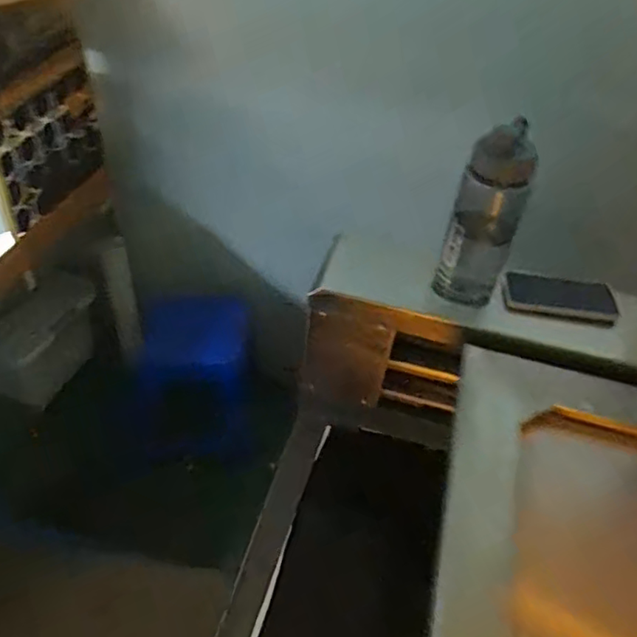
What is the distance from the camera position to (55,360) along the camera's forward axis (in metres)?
1.733

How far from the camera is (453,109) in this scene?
5.312ft

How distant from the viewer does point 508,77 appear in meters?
1.552

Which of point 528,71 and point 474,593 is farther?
point 528,71

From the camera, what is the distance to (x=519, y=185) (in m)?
0.730

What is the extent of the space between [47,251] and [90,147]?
325mm

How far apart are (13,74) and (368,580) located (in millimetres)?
1244

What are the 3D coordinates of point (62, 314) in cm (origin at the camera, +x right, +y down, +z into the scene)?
(-71.1, -1.0, 160.2)

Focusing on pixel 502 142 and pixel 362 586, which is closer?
pixel 502 142

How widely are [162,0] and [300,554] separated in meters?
1.217

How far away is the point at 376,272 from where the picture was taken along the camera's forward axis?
1018 mm

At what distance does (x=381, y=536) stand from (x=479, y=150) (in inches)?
23.90

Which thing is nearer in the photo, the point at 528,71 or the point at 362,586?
the point at 362,586

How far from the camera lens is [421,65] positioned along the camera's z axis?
152.4 centimetres

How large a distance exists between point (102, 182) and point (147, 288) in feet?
1.251

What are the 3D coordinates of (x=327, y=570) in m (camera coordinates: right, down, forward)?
(0.014, 0.405, 0.922)

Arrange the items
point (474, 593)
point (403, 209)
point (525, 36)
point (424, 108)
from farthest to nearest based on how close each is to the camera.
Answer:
point (403, 209)
point (424, 108)
point (525, 36)
point (474, 593)

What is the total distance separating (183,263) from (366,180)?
2.027 feet

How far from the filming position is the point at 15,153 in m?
1.321

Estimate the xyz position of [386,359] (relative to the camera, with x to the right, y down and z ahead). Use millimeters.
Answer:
(107, 64, 901)

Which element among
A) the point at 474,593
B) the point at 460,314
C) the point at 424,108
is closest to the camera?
the point at 474,593

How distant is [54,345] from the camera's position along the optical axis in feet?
5.607

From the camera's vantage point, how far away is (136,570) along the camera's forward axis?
1.391 m
